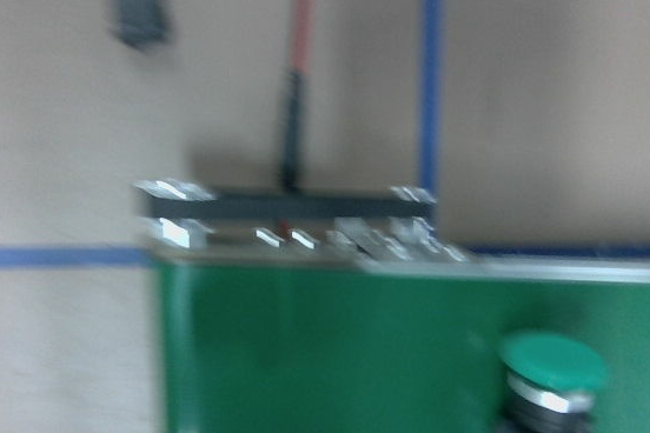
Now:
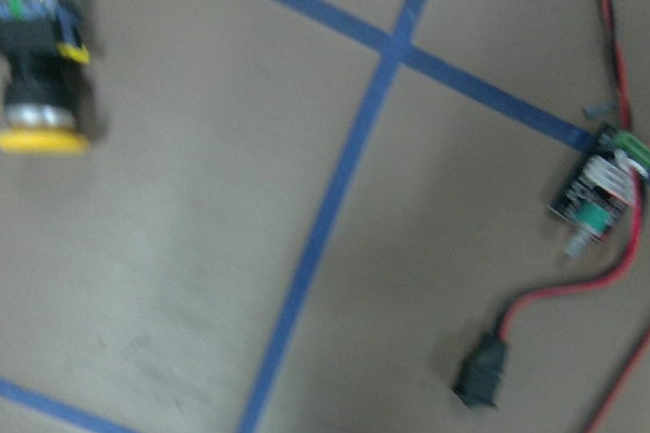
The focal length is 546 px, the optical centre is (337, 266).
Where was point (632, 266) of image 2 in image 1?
out of view
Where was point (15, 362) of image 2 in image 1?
out of view
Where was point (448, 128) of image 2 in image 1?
out of view
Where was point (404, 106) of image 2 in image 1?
out of view
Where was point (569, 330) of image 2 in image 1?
out of view
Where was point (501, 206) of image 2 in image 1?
out of view
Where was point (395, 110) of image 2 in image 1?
out of view
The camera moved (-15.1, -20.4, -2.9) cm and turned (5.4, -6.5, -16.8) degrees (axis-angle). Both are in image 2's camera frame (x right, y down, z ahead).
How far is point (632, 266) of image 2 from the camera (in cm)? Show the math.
Same point in image 1: out of view, so can't triangulate
Estimated depth ≈ 27.4 cm
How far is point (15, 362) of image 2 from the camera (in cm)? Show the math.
Same point in image 1: out of view, so can't triangulate
Estimated depth ≈ 28.4 cm
